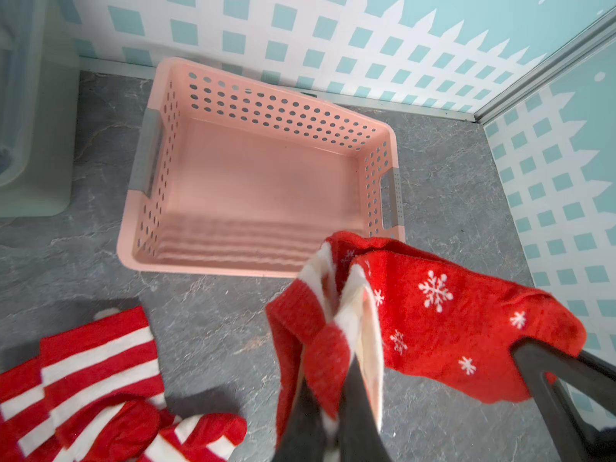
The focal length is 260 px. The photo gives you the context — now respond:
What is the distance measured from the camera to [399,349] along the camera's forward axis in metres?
0.142

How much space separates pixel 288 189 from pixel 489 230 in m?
0.433

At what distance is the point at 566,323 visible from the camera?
0.414 ft

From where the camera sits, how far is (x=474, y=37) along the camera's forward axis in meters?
0.416

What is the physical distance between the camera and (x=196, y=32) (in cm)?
34.8

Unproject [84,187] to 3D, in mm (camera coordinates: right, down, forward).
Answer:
(-241, -45, 304)

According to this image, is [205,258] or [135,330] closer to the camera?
[135,330]

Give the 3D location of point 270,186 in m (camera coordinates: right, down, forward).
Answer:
(-0.051, -0.059, 0.367)

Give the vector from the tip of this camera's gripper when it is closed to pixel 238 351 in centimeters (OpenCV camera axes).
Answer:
(-8.7, 8.2, 21.6)

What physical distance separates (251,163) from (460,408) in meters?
0.469

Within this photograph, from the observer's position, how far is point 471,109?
612 millimetres

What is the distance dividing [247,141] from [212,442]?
0.331 metres

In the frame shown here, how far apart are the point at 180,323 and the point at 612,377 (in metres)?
0.346

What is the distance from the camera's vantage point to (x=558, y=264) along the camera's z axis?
1.672ft

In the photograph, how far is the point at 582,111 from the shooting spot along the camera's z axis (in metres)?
0.453

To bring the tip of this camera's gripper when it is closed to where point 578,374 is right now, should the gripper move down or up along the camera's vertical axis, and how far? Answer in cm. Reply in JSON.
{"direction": "down", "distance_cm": 2.0}

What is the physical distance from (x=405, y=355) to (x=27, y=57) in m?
0.327

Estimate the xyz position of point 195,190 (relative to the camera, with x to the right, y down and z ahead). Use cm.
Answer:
(-13.7, -4.7, 33.3)

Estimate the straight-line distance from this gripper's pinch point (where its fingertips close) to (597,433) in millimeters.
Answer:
176

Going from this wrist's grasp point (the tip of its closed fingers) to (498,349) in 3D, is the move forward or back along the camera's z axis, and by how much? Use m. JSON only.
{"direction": "forward", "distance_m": 0.045}

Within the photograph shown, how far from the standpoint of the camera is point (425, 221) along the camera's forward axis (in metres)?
0.456

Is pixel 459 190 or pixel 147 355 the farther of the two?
pixel 459 190

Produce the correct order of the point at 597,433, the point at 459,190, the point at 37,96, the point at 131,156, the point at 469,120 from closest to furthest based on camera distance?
1. the point at 597,433
2. the point at 37,96
3. the point at 131,156
4. the point at 459,190
5. the point at 469,120

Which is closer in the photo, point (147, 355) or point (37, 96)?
point (37, 96)

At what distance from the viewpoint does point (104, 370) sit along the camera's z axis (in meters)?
0.260

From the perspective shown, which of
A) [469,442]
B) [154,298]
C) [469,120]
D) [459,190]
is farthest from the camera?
[469,120]

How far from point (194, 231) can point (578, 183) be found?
0.698 m
